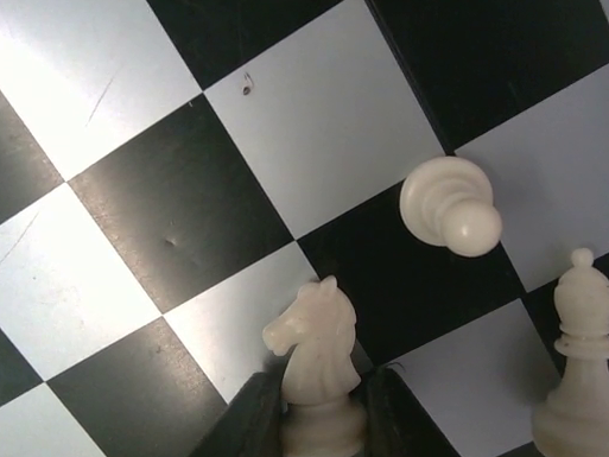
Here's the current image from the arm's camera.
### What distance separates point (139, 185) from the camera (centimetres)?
9

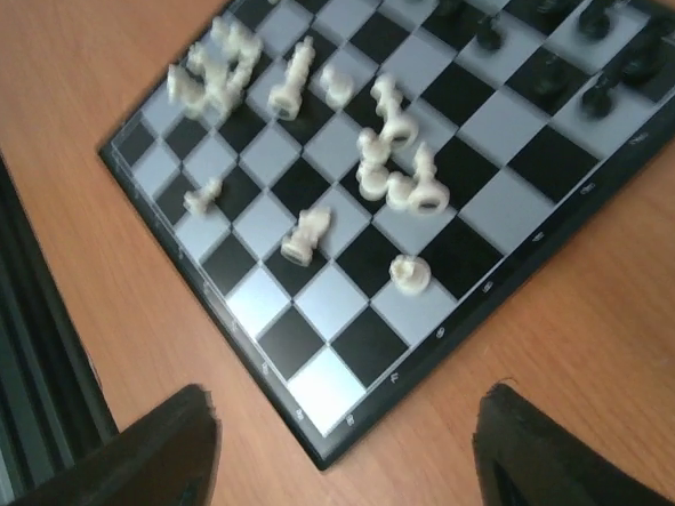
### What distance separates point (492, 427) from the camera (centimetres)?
8

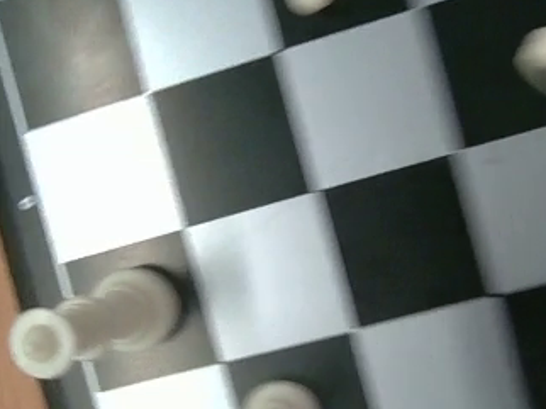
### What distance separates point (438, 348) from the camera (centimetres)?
14

